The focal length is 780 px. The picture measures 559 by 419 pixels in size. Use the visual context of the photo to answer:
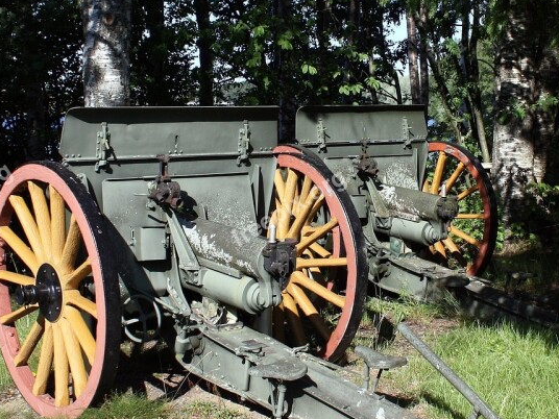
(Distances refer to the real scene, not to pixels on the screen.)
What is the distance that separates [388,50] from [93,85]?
1052 centimetres

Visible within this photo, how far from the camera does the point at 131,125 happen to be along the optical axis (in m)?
4.59

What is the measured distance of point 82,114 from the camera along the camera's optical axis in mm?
4399

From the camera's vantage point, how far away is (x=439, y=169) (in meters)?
7.40

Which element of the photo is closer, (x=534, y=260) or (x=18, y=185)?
(x=18, y=185)

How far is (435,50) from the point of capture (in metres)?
13.7

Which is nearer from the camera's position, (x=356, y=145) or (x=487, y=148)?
(x=356, y=145)

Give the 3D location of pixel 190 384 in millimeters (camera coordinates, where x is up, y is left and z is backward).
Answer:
(-1077, 549, -4790)

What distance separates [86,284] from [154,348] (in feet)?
3.21

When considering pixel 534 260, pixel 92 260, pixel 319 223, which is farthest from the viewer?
pixel 534 260

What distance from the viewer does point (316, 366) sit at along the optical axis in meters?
3.94

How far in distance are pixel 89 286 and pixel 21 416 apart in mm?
824

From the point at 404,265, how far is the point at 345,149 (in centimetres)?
112

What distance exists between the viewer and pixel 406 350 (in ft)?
17.7

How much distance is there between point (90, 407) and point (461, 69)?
10.8m

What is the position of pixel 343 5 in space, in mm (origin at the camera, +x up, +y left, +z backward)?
(3996, -1265, -15449)

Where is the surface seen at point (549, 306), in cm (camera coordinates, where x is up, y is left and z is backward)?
(-74, -206, -584)

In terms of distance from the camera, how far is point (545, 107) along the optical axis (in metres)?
8.56

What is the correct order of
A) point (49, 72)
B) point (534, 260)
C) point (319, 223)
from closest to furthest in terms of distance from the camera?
point (319, 223) → point (534, 260) → point (49, 72)

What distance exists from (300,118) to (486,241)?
6.69 ft

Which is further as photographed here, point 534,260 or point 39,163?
point 534,260

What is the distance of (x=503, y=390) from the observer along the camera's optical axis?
4426 millimetres

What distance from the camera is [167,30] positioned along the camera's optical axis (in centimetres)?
903
